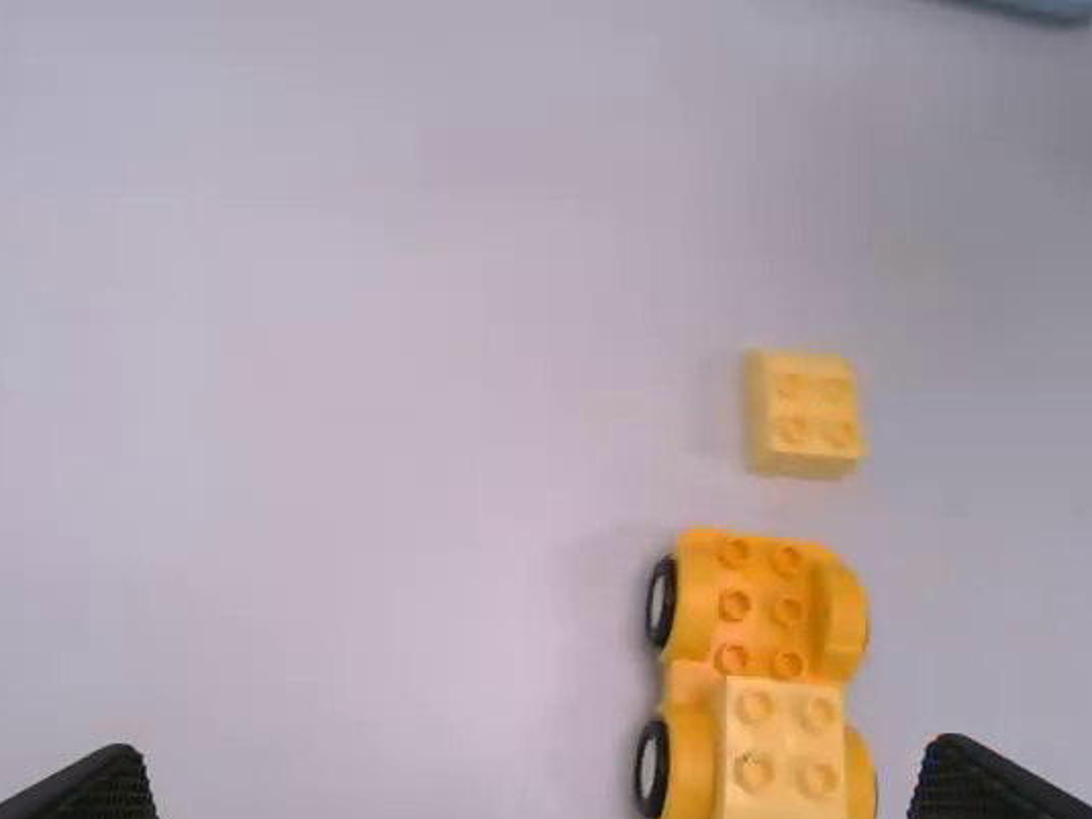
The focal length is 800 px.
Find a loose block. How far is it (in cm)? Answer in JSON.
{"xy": [805, 417], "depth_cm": 26.2}
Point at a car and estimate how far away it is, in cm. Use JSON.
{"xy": [737, 603], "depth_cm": 22.9}
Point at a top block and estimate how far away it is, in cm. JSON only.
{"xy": [778, 817], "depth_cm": 19.3}
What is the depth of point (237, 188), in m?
0.31
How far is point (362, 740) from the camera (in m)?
0.23
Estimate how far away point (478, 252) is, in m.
0.30
